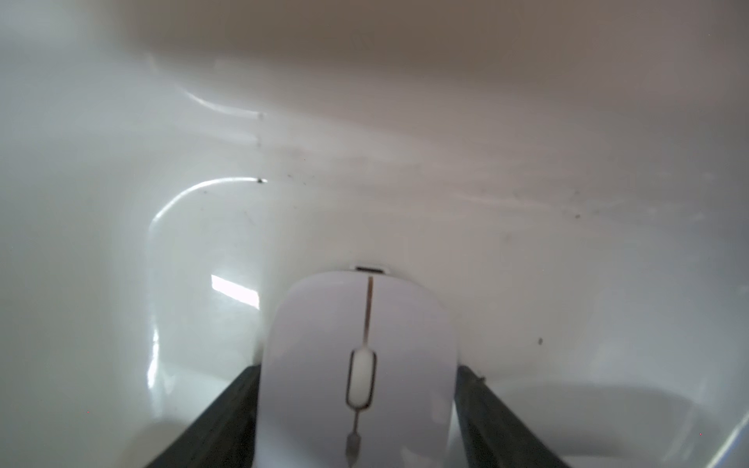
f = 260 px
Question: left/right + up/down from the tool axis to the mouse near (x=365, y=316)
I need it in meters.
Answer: Right: 0.001 m, up: 0.033 m.

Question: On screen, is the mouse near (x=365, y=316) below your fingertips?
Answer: No.

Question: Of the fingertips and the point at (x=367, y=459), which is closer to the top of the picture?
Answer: The fingertips.

